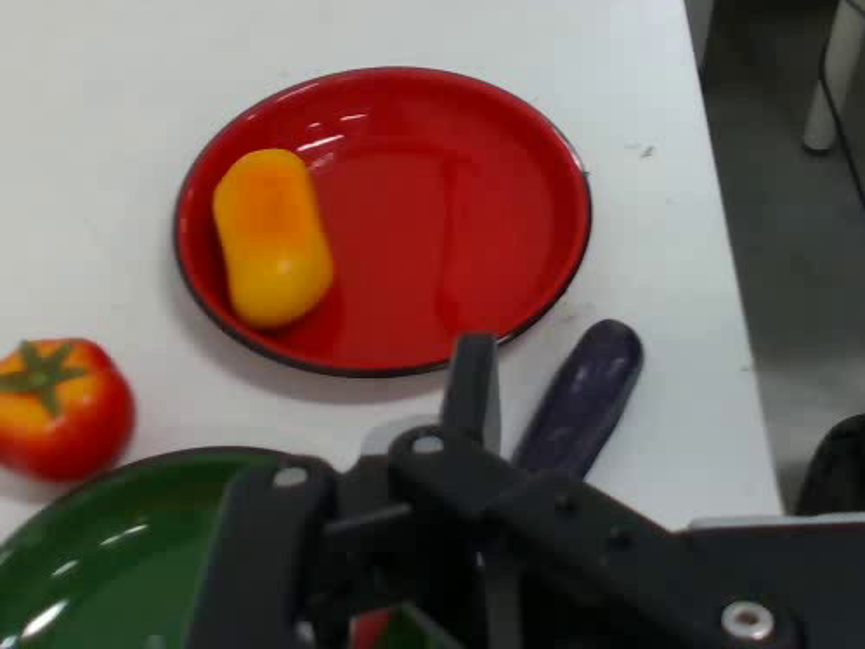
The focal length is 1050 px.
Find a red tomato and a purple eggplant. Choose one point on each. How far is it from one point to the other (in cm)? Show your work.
Red tomato: at (61, 406), depth: about 49.4 cm
Purple eggplant: at (583, 396), depth: about 53.5 cm
Difference across the image: about 24.4 cm
Depth difference = 53.5 - 49.4 = 4.1 cm
Distance = sqrt(difference across the image^2 + depth difference^2) = sqrt(24.4^2 + 4.1^2) = 24.7 cm
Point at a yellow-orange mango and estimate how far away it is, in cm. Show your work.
Position in the image: (273, 238)
Opposite edges: (221, 248), (323, 228)
Size in the image = sqrt((323 - 221)^2 + (248 - 228)^2) = 104 px
Physical size: about 5.6 cm
Depth = focal length * physical size / size in the image = 1050 * 5.6 / 104 = 56.5 cm
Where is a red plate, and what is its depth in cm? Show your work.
Position in the image: (453, 216)
Opposite edges: (177, 222), (588, 222)
Size in the image = 588 - 177 = 411 px
Physical size: about 23.4 cm
Depth = focal length * physical size / size in the image = 1050 * 23.4 / 411 = 59.8 cm
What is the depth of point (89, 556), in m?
0.50
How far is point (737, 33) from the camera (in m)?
1.70
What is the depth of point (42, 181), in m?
0.66
